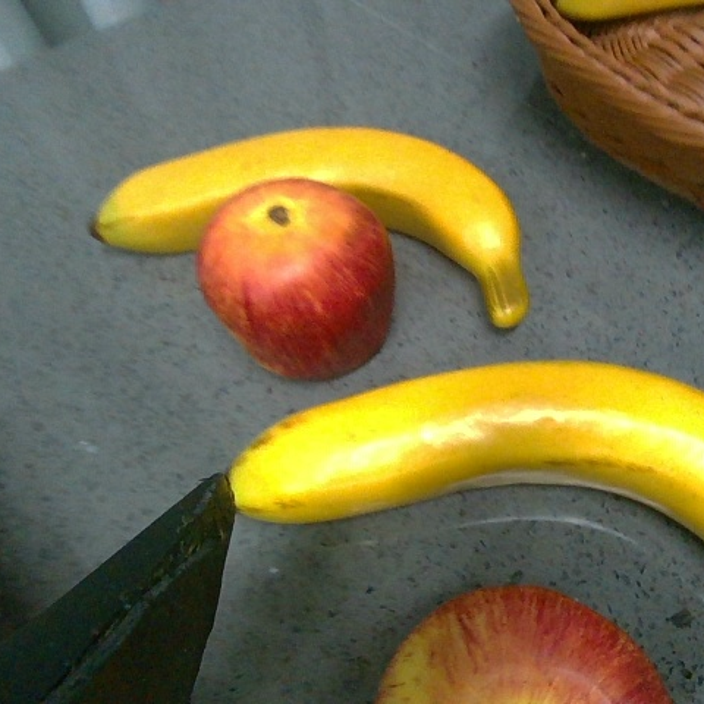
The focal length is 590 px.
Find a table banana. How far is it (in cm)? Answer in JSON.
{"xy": [635, 433], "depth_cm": 17.7}
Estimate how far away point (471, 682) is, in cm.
11.9
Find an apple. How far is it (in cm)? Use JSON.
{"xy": [295, 270], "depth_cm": 18.6}
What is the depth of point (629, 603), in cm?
18.3
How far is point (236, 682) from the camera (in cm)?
17.7
